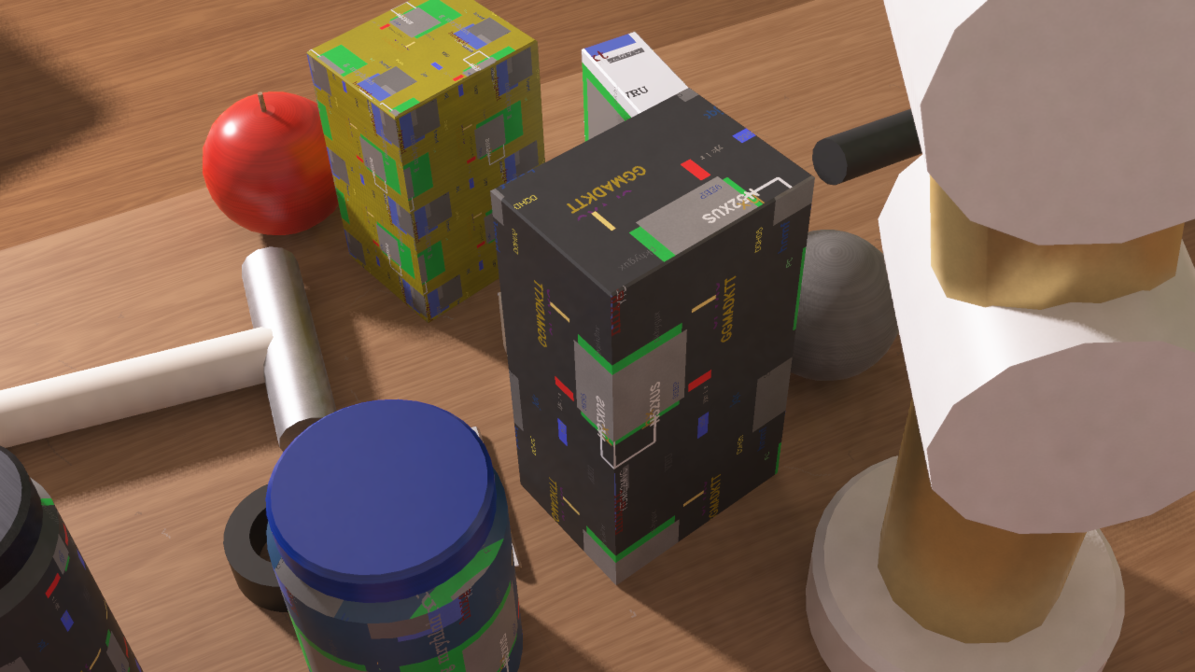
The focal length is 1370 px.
[request] Check whether the jar located at (395, 543) lies at a greater depth than the ball located at (842, 308). Write 1 for yes and 0 for no.
[reply] 0
[request] What's the z-distance of the box located at (651, 324) from the camera in centimetres? Round it. Just the number.
[reply] 45
[request] More than 100 cm between the camera and the hammer located at (195, 369)? Write 1 for yes and 0 for no.
[reply] 0
